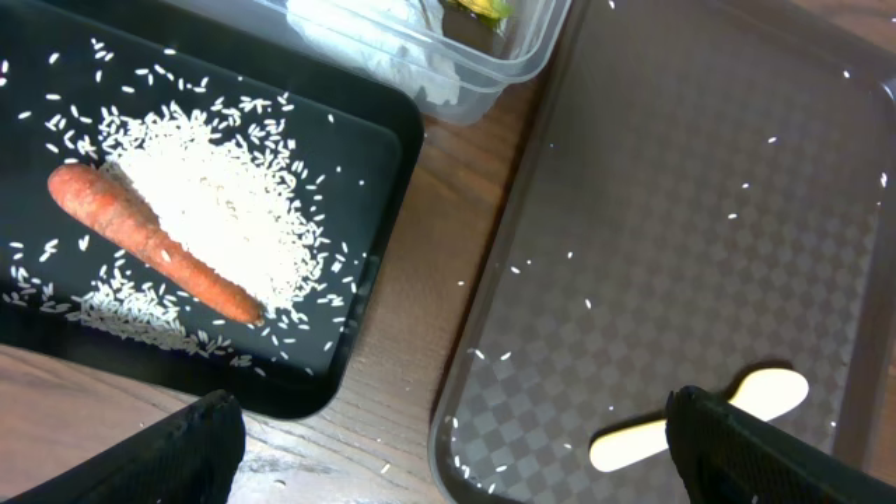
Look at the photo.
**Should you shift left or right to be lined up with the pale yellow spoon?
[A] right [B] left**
[A]

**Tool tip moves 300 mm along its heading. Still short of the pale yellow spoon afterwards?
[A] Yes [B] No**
[B]

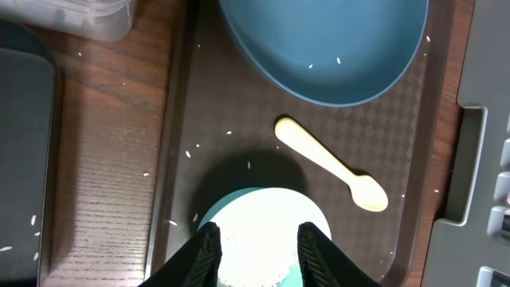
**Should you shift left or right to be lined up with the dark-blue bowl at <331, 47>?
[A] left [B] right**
[B]

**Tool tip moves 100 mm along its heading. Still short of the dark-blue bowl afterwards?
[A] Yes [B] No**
[A]

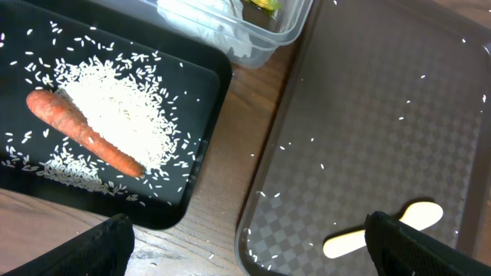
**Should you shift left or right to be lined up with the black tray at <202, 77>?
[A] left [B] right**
[A]

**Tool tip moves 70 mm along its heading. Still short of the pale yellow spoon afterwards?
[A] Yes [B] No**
[A]

